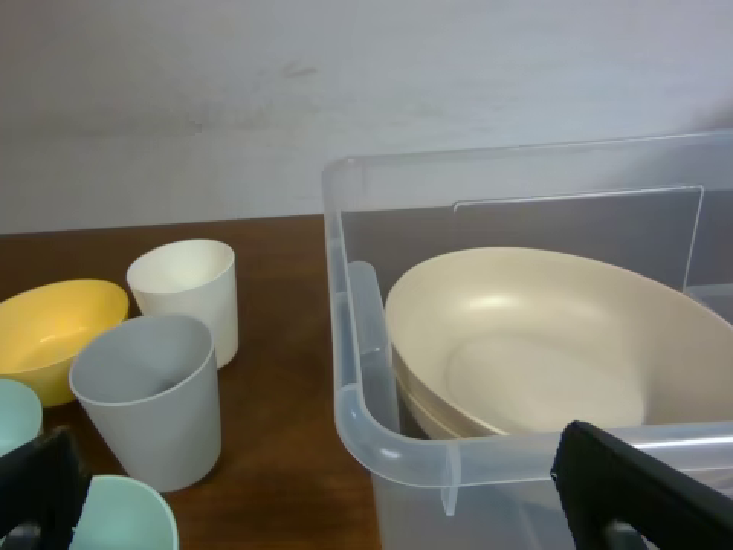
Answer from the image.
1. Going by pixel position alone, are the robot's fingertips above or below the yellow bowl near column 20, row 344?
below
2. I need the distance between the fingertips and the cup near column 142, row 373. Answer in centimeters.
23.3cm
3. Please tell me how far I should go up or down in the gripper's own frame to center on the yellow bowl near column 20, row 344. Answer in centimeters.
down by 15.2cm
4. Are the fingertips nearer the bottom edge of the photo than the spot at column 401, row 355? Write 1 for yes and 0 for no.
1
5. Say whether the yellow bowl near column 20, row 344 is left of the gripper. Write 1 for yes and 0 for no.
1
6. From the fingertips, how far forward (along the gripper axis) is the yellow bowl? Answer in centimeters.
26.1cm
